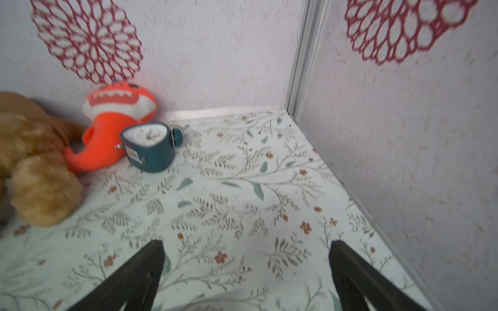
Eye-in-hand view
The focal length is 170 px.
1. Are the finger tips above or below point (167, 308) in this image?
Above.
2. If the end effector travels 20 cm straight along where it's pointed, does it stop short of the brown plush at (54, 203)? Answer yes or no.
No.
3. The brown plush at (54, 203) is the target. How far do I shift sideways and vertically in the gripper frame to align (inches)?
10.5 in left, then 3.0 in down.
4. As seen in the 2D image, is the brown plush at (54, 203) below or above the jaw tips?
Above.
